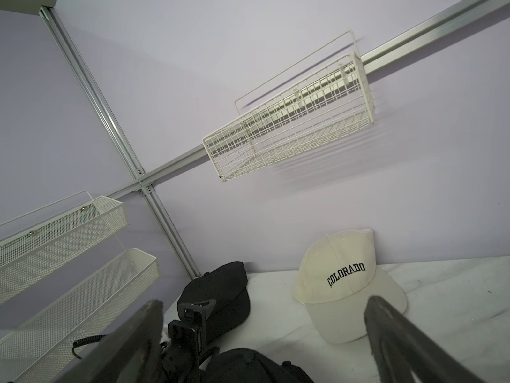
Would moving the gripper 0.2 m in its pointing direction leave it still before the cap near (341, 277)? Yes.
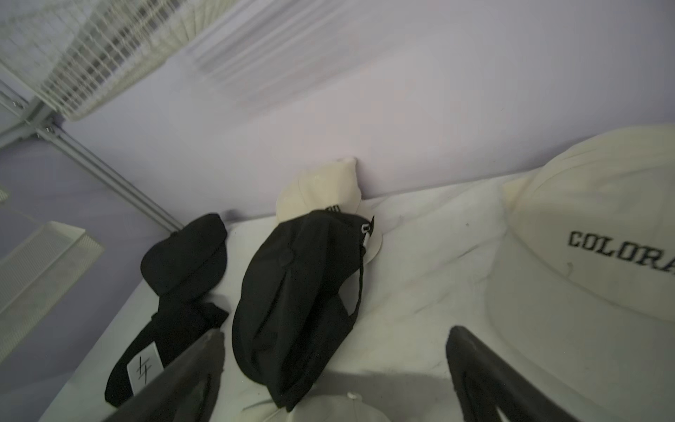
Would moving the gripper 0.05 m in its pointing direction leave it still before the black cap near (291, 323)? Yes.
